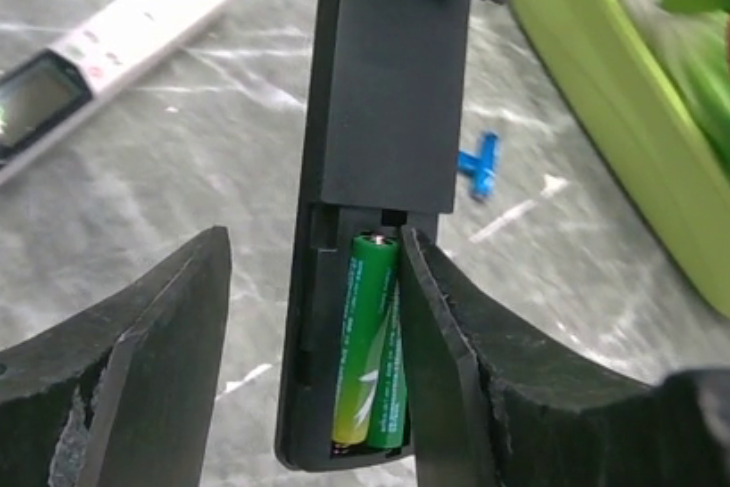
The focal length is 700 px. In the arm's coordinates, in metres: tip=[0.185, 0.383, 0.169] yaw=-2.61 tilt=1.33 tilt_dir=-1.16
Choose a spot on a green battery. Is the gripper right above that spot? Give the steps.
Green battery: pixel (375, 250)
Spot straight below the gripper: (309, 245)
Gap right in the picture ≈ 0.008 m
Gap up in the picture ≈ -0.005 m
Picture right, in the arm's axes = (cos(yaw), sin(yaw)) = (cos(-2.61), sin(-2.61)) = (-0.862, -0.507)
Picture up, in the arm's axes = (-sin(yaw), cos(yaw)) = (0.507, -0.862)
Move = gap right * picture right + gap up * picture up = 0.008 * (-0.862, -0.507) + (-0.005) * (0.507, -0.862) = (-0.009, 0.000) m
Goal = tip + move = (0.185, 0.383) + (-0.009, 0.000) = (0.176, 0.383) m
Distance to move = sqrt((-0.009)^2 + 0.000^2) = 0.009 m
Lined up (within 0.02 m)? 0.009 < 0.02, so yes
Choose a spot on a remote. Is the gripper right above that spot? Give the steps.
Remote: pixel (9, 122)
Spot straight below the gripper: (309, 245)
Gap right in the picture ≈ -0.064 m
Gap up in the picture ≈ 0.077 m
Picture right, in the arm's axes = (cos(yaw), sin(yaw)) = (cos(-2.61), sin(-2.61)) = (-0.862, -0.507)
Picture up, in the arm's axes = (-sin(yaw), cos(yaw)) = (0.507, -0.862)
Move = gap right * picture right + gap up * picture up = -0.064 * (-0.862, -0.507) + 0.077 * (0.507, -0.862) = (0.094, -0.034) m
Goal = tip + move = (0.185, 0.383) + (0.094, -0.034) = (0.279, 0.349) m
Distance to move = sqrt(0.094^2 + (-0.034)^2) = 0.100 m
Lined up (within 0.02 m)? 0.100 >= 0.02, so no
